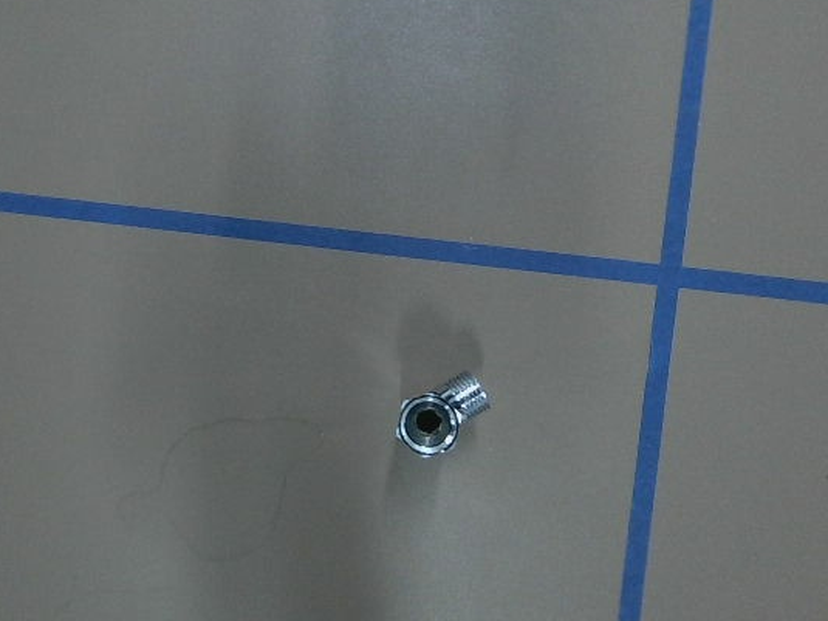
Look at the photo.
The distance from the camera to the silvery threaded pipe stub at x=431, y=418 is 29.9 cm.
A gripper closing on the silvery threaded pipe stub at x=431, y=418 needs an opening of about 2.1 cm.
